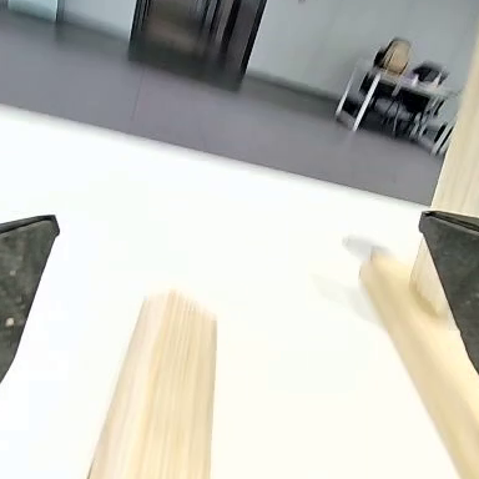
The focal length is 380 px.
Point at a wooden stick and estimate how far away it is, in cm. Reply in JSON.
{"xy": [152, 450], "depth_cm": 15.2}
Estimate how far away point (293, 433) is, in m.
0.191
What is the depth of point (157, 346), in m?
0.195
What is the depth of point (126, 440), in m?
0.151
